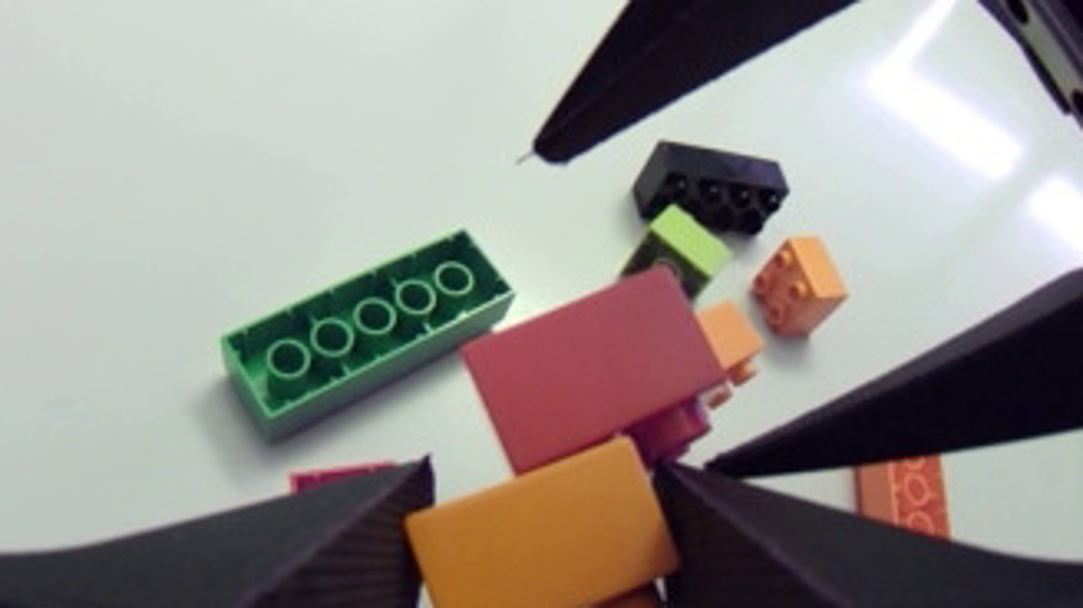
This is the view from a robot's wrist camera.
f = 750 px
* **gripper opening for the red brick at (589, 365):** 0.7 in.
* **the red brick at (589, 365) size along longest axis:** 1.2 in.
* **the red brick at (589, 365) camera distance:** 3.9 in.
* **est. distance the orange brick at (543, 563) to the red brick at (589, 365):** 1.1 in.
